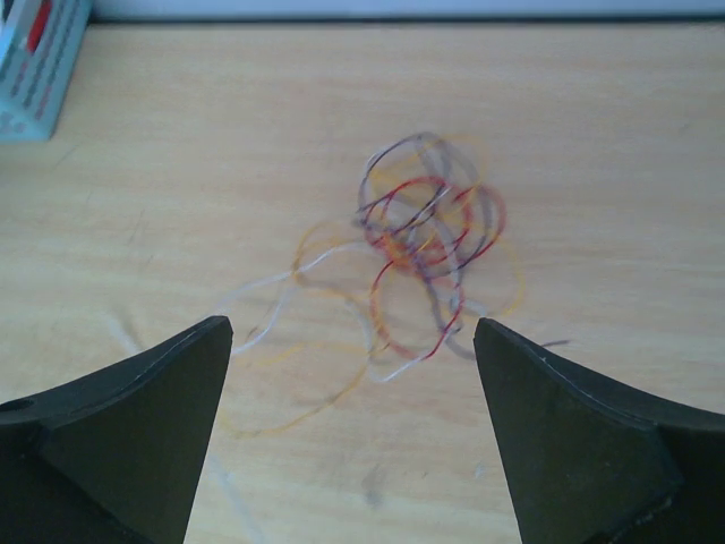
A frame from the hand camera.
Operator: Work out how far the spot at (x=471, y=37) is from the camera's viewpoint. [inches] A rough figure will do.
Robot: About 17 in
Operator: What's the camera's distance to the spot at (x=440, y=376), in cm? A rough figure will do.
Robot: About 33 cm
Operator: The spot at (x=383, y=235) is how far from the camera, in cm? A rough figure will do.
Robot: About 37 cm
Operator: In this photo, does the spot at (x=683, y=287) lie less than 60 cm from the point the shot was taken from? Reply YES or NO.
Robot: YES
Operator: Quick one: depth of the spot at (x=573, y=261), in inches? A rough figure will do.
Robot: About 14 in
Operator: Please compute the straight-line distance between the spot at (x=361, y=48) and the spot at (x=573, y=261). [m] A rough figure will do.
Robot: About 0.29 m
